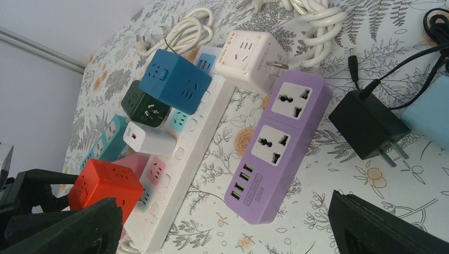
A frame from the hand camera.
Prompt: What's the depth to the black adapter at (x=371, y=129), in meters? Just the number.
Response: 0.174

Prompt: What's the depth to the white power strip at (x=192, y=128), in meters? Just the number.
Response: 0.305

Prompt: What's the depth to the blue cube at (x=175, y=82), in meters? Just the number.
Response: 0.271

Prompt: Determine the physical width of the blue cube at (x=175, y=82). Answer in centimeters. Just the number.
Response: 7.8

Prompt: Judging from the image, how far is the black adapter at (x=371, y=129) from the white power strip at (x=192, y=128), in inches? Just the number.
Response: 8.1

